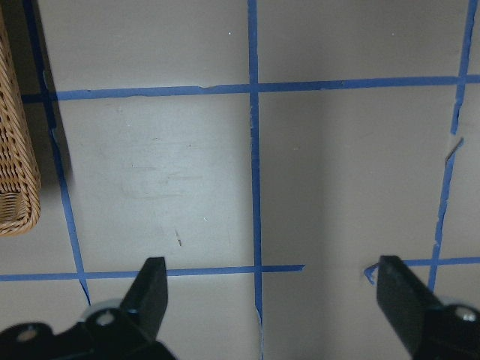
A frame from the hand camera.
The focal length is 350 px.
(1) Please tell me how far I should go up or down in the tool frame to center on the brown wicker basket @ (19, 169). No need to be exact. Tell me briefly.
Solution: Nudge it 5 mm up.
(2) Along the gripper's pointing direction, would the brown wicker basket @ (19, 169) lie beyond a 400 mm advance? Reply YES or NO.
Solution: NO
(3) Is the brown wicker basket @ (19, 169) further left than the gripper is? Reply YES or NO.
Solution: YES
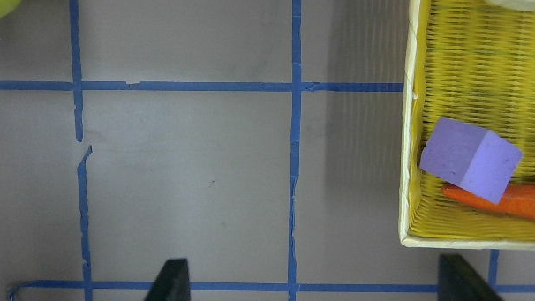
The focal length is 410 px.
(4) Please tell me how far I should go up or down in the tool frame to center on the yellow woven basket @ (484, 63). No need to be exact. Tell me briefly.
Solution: Nudge it 87 mm up.
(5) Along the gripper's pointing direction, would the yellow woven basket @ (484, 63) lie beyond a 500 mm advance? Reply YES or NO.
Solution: NO
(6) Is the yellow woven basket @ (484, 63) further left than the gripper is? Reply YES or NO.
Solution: NO
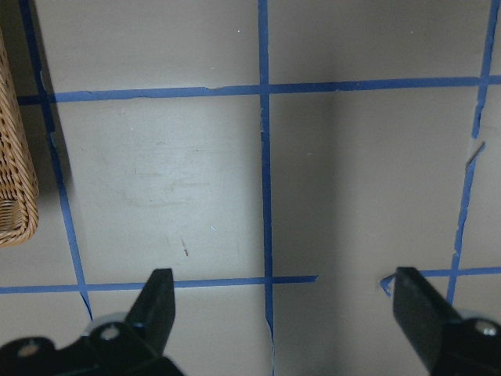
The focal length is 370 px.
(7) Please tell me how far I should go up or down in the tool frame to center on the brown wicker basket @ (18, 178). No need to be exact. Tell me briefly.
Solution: Nudge it 4 mm up.
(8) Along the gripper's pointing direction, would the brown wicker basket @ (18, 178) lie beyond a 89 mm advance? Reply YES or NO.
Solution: YES
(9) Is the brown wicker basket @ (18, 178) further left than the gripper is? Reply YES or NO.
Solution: YES
